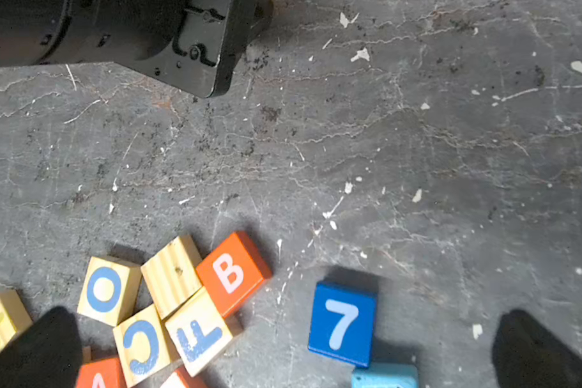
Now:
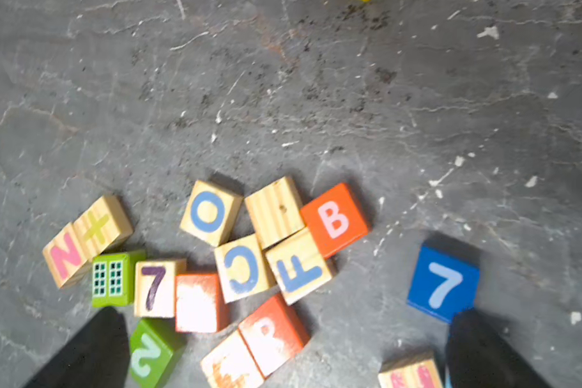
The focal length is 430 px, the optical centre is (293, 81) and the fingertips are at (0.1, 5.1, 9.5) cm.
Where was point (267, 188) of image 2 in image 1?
[162, 251]
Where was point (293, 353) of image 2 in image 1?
out of view
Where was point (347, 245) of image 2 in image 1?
[246, 298]
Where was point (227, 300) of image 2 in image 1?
[129, 384]
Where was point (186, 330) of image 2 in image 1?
out of view
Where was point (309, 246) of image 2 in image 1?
[207, 306]
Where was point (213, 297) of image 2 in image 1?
[115, 384]
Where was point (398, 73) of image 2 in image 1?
[283, 109]
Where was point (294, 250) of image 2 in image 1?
[193, 315]
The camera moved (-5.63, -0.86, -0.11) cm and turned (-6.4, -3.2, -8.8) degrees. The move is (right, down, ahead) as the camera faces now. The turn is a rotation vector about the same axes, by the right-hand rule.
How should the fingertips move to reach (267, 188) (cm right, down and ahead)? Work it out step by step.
Match in image 1: (162, 251)
Lens distortion: small
With the camera's turn undone = (162, 251) rotated by (6.4, 3.2, 8.8) degrees = (172, 177)
Shift in x = 172 - 267 = -95 px
Pixels from centre = 172 - 293 = -121 px
Depth = (focal length * move right - pixels from centre * move ahead) / shift = (430 * (-5.63) - (-121) * (-0.11)) / (-95) = (-2420.9 - 13.31) / (-95) = -2434.21 / (-95) = 25.6 cm
Right of the camera ~ -1.6 cm
Down from the camera ~ 5.9 cm
From the fingertips = (right, down, depth) - fingertips = (-1.6, 5.9, 25.6) - (0.1, 5.1, 9.5) = (-1.7, 0.8, 16.1) cm
Between the fingers? no
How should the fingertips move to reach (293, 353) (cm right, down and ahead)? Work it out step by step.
Match in image 1: out of view, so can't triangulate
Depth by eye ~ 23.3 cm
Right of the camera ~ 0.0 cm
Down from the camera ~ 13.7 cm
From the fingertips = (right, down, depth) - fingertips = (0.0, 13.7, 23.3) - (0.1, 5.1, 9.5) = (-0.1, 8.6, 13.8) cm
Between the fingers? no
